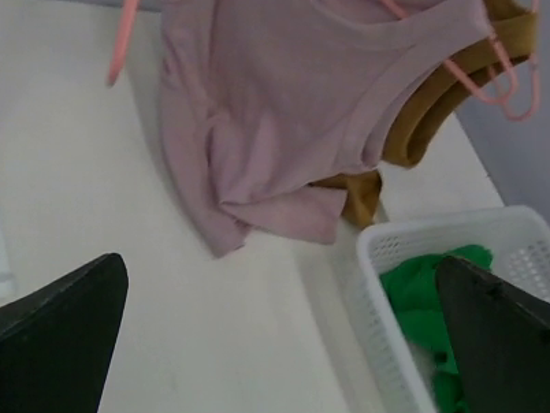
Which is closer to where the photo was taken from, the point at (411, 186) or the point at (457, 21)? point at (457, 21)
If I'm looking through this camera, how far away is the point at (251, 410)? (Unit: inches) 21
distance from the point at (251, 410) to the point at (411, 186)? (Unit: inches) 17
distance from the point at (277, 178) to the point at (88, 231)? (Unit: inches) 8
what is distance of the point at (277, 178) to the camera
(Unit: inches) 24
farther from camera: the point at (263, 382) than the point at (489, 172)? no
